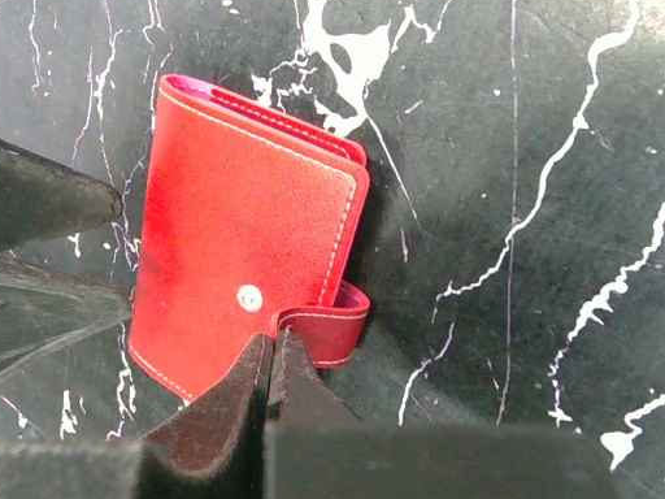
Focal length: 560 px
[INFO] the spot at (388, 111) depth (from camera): 16 cm.
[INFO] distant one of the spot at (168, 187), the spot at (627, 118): The spot at (168, 187).
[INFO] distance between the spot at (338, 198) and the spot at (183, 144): 5 cm.
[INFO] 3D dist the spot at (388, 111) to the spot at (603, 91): 5 cm.
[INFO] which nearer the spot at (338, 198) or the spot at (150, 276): The spot at (338, 198).
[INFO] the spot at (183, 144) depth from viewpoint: 17 cm.
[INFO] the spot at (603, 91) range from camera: 13 cm.
